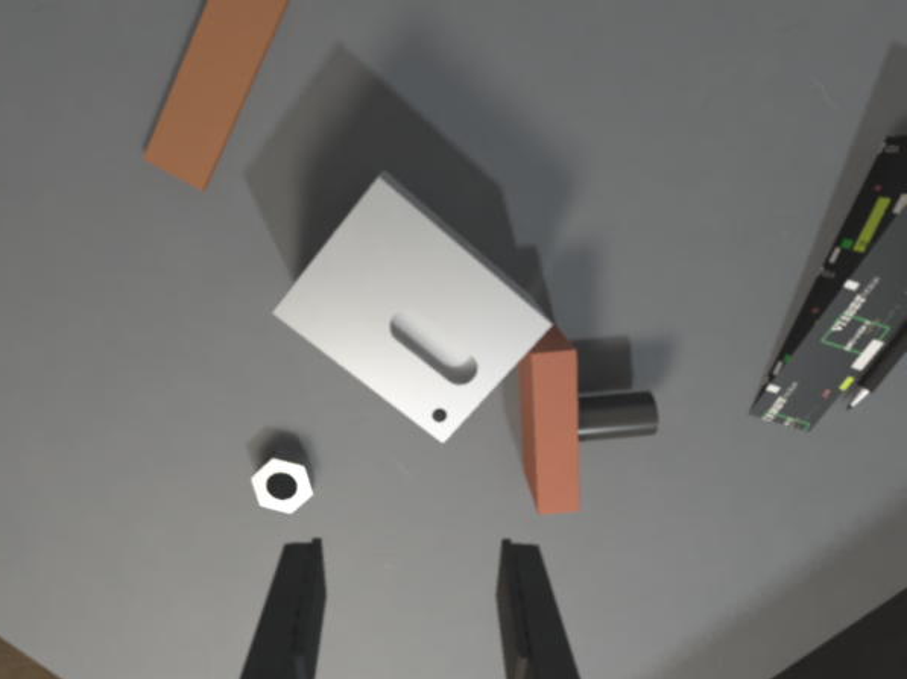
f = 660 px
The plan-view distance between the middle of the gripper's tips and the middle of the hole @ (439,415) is 5.3 centimeters.
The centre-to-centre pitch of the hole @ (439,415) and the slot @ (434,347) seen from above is 3.5 centimeters.
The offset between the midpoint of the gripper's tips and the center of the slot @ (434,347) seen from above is 1.9 centimeters.
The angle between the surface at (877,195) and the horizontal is 90°.
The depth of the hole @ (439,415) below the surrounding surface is 1.5 centimeters.
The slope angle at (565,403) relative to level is 0°.
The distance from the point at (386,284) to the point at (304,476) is 14.5 centimeters.
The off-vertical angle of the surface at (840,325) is 74°.
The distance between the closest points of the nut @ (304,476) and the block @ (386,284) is 8.0 centimeters.
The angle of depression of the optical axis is 73°.
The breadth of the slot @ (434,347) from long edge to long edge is 1.7 centimeters.
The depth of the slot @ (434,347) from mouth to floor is 0.8 centimeters.
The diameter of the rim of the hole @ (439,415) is 0.8 centimeters.
